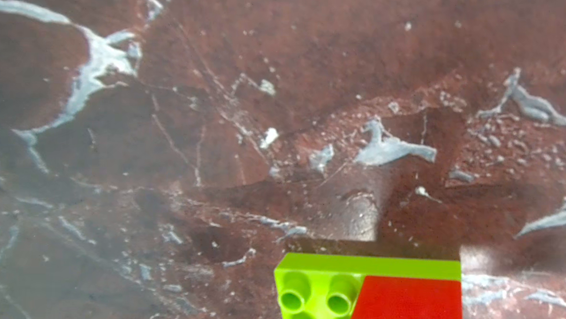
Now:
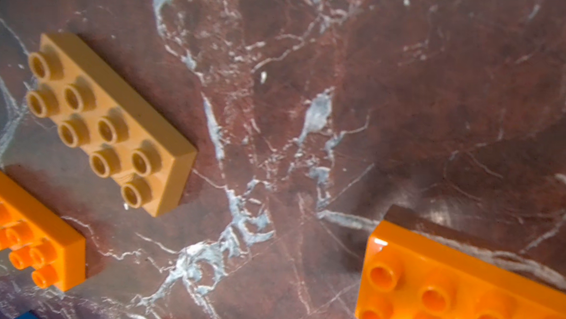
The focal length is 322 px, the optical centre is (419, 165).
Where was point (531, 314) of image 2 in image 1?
out of view
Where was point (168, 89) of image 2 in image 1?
out of view
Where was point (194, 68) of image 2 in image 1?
out of view
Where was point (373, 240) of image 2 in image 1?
out of view
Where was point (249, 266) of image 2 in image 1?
out of view
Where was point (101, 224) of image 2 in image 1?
out of view
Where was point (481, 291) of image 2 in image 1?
out of view
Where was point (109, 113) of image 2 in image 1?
out of view
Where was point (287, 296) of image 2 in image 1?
out of view
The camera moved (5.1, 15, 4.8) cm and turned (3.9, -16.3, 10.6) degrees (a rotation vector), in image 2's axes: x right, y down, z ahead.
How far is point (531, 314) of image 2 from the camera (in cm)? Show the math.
Match in image 1: out of view, so can't triangulate
Depth ≈ 8.7 cm
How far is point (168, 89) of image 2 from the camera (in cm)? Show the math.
Match in image 1: out of view, so can't triangulate
Depth ≈ 11.6 cm
